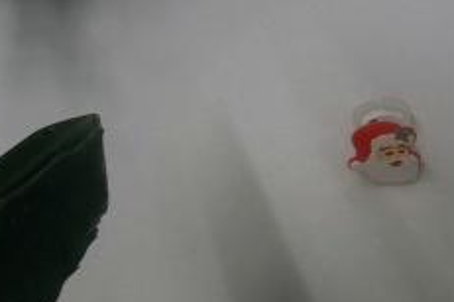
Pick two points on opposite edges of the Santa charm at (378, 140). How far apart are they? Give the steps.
Real size: about 1.9 cm
Edges: (352, 140), (415, 140)
Size in the image = 415 - 352 = 63 px
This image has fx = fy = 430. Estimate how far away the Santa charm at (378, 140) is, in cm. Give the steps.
Depth = focal length * real size / size in the image = 430 * 1.9 / 63 = 13.0 cm
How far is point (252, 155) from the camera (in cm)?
16.0
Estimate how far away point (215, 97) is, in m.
0.179
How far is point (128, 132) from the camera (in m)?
0.177
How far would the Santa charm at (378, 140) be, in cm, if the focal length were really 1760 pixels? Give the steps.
Depth = focal length * real size / size in the image = 1760 * 1.9 / 63 = 53.1 cm
